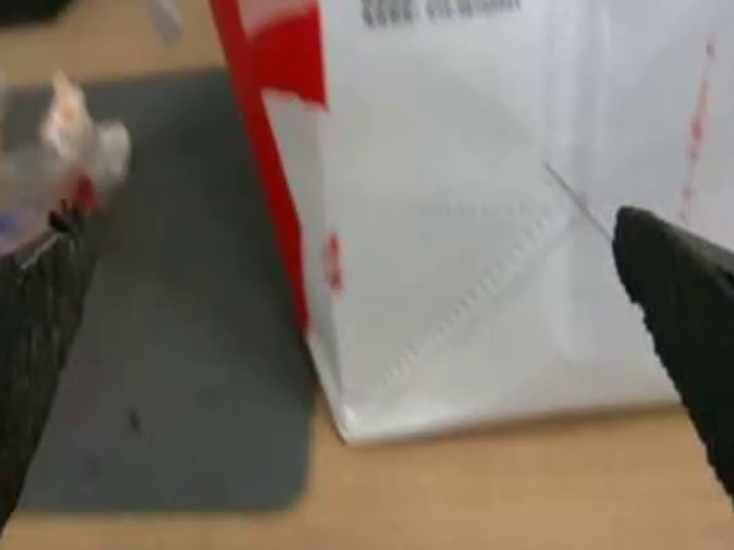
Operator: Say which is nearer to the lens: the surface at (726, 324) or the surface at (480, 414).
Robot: The surface at (726, 324).
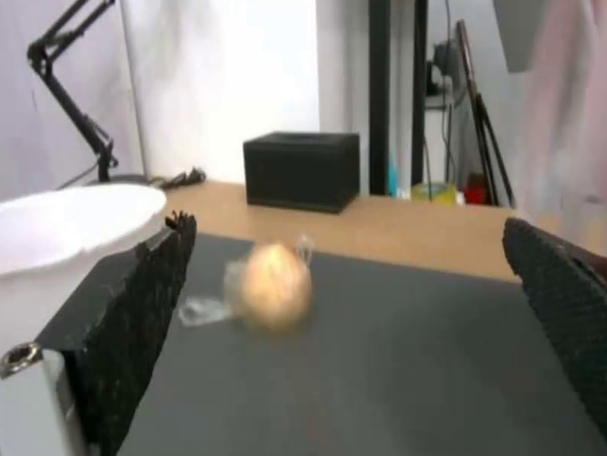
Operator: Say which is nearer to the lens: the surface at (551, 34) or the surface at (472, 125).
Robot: The surface at (551, 34).
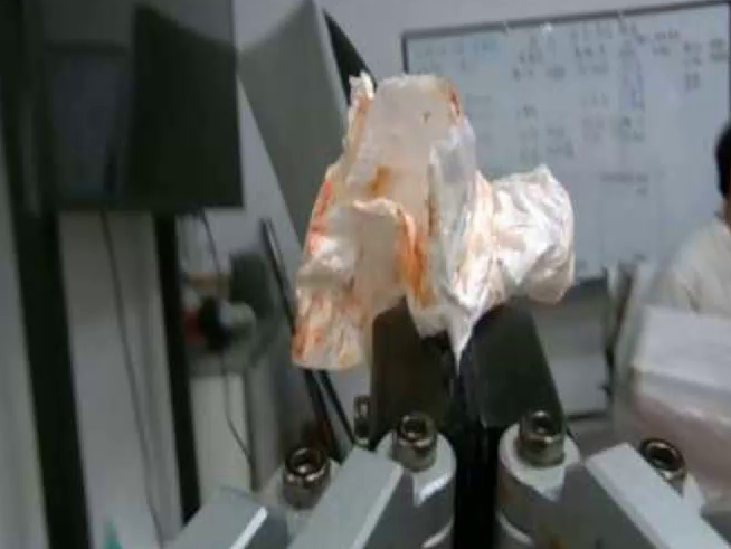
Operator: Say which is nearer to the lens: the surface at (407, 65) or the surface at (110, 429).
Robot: The surface at (110, 429).
